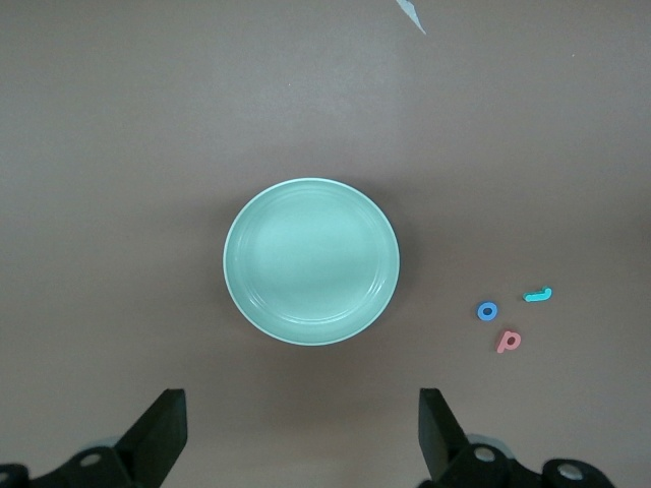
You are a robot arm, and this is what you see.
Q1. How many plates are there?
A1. Just one.

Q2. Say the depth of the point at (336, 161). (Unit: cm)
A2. 43.8

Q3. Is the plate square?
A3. No, it's round.

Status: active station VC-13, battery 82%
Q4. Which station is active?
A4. The active station is VC-13.

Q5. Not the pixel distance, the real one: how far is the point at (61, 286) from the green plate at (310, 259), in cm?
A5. 29.9

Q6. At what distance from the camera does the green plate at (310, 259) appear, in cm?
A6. 46.4

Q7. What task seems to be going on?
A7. The robot seems to be about to move small letter-shaped pieces, perhaps onto the plate.

